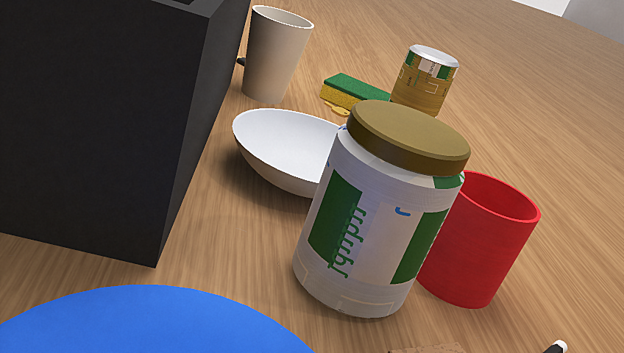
**closer one? the jar seen at (378, 207) / the cup seen at (273, 52)
(1) the jar
(2) the cup**
1

**I'd like the distance from the camera to the spot at pixel (110, 161).
(1) 32 centimeters
(2) 47 centimeters
(3) 69 centimeters**
1

**Distance of the spot at pixel (30, 118) from camera < 50 centimeters?
(1) No
(2) Yes**
2

**Is the distance from the camera to the key seen at (338, 110) greater than the distance to the spot at pixel (402, 207)?
(1) Yes
(2) No**
1

**What depth does the camera see the spot at pixel (136, 115) at?
(1) 63 centimeters
(2) 30 centimeters**
2

**How much distance separates the camera from the bowl seen at (285, 147)?
(1) 56 centimeters
(2) 29 centimeters
(3) 14 centimeters
(4) 112 centimeters**
1

**From where this photo was taken, how far away is the spot at pixel (15, 298)?
(1) 51 centimeters
(2) 30 centimeters**
2

**Say whether the spot at pixel (128, 90) sits closer to the lens than the spot at pixel (419, 323) does.
(1) No
(2) Yes**
2

